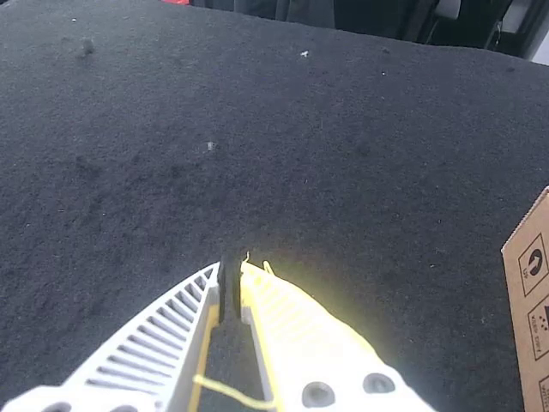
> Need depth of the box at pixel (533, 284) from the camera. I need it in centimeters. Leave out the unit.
21.9
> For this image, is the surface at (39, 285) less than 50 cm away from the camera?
Yes.
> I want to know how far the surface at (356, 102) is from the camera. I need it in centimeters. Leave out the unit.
36.7
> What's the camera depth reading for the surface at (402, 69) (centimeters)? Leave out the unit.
40.1
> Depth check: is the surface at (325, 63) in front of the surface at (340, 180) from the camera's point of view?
No.
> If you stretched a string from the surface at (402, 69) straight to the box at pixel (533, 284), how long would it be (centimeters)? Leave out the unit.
25.7
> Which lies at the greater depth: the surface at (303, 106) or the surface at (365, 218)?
surface at (303, 106)
